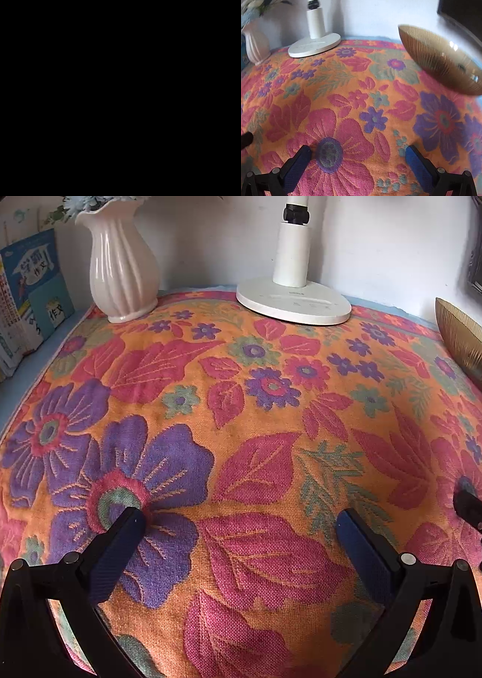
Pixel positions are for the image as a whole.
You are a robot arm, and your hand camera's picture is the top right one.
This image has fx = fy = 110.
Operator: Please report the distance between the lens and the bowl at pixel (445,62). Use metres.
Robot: 0.119 m.
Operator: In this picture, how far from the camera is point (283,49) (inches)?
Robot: 11.3 in.
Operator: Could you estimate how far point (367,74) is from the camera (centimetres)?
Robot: 18.8 cm.
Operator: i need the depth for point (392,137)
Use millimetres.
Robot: 114 mm.
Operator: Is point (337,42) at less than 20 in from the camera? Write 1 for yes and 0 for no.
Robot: 1
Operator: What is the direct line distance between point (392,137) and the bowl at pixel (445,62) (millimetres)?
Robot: 128 mm.
